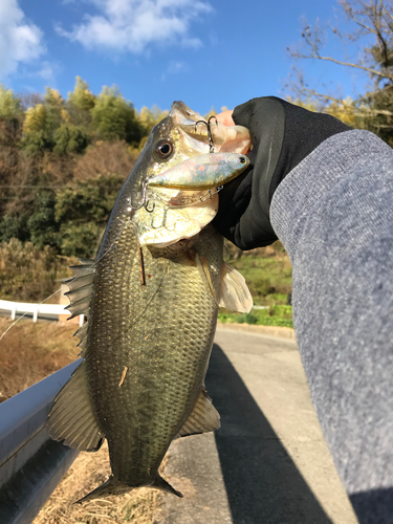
Depth to the black glove located at (268,165), please. 33.0 centimeters
If you measured the largemouth bass located at (148,317) with a tape, what would you get along its longest side? 29.6 centimeters
